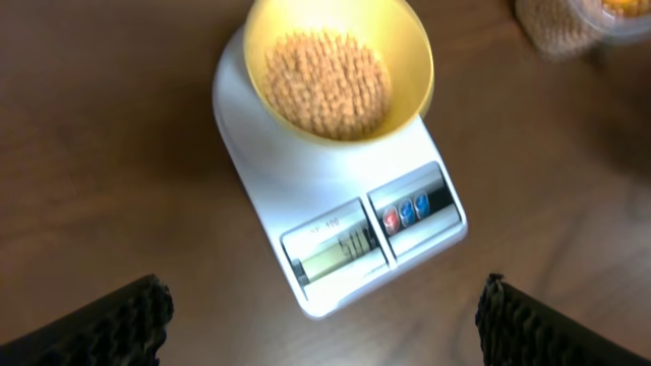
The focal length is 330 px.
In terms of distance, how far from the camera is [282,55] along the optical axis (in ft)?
0.743

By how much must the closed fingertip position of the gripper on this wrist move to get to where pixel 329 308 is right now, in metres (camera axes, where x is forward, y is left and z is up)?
(0.156, -0.001, -0.061)

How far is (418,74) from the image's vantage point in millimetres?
220

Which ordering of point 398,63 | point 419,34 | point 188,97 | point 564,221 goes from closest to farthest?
point 419,34 → point 398,63 → point 188,97 → point 564,221

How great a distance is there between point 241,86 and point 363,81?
8.6 cm

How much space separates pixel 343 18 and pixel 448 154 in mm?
147

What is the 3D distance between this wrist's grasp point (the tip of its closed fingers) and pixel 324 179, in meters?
0.149

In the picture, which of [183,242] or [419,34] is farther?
[183,242]

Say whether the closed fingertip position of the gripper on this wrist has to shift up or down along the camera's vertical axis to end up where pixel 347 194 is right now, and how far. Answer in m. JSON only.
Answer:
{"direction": "up", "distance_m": 0.025}

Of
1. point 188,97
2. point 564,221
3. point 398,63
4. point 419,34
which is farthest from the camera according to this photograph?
point 564,221

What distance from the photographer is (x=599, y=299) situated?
0.299m

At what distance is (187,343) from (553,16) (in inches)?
16.22

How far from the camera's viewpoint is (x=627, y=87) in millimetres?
356

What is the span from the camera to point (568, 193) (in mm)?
314

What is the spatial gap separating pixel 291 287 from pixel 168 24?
23.3 cm

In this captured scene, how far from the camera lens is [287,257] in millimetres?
233

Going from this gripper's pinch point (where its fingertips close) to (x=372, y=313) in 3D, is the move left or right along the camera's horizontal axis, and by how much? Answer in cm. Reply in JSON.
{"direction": "right", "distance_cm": 3.5}

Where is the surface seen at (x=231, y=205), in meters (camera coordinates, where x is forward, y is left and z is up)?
(0.252, 0.074, -0.017)

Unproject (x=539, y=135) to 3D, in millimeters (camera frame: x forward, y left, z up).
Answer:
(321, -206, 47)

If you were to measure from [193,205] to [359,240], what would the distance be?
0.127 metres

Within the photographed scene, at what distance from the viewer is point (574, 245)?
304mm

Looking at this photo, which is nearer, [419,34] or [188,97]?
[419,34]

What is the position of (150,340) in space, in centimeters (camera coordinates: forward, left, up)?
(9.0, 4.9, -4.3)

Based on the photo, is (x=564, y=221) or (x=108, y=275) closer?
(x=108, y=275)

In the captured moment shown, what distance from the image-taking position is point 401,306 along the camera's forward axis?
10.34 inches

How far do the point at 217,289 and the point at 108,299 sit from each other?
17.4cm

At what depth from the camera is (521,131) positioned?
12.50 inches
